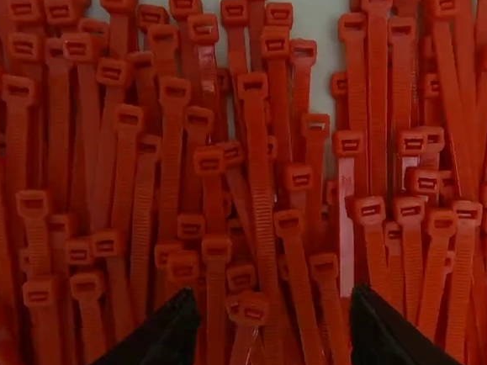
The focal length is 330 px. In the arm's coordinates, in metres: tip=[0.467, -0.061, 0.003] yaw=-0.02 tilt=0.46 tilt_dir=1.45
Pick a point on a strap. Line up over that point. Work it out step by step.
Strap: at (288, 221)
Where the gripper would land: (272, 289)
Error right in the picture ≈ 0.006 m
Error up in the picture ≈ 0.022 m
Picture right, in the arm's axes = (cos(yaw), sin(yaw)) = (cos(-0.02), sin(-0.02)) = (1.000, -0.020)
Picture up, in the arm's axes = (-sin(yaw), cos(yaw)) = (0.020, 1.000)
Move = error right * picture right + error up * picture up = 0.006 * (1.000, -0.020) + 0.022 * (0.020, 1.000) = (0.006, 0.022) m
Goal = tip + move = (0.467, -0.061) + (0.006, 0.022) = (0.473, -0.039) m
Distance to move = sqrt(0.006^2 + 0.022^2) = 0.023 m
Already lined up (within 0.02 m)? 0.023 >= 0.02, so no
